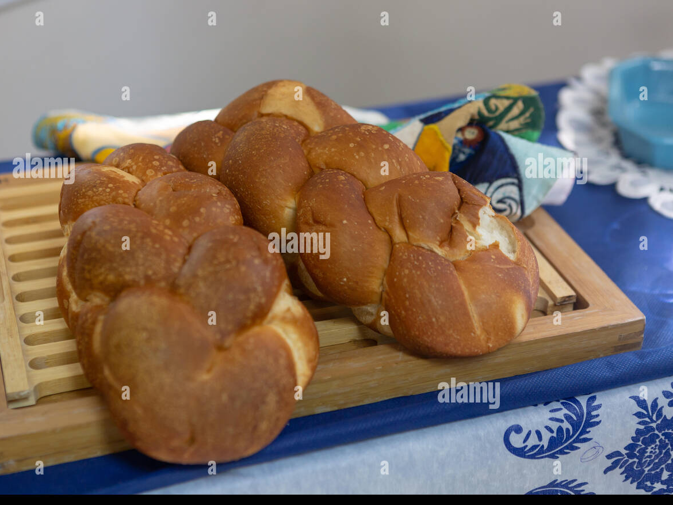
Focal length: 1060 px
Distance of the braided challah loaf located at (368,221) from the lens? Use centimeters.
57
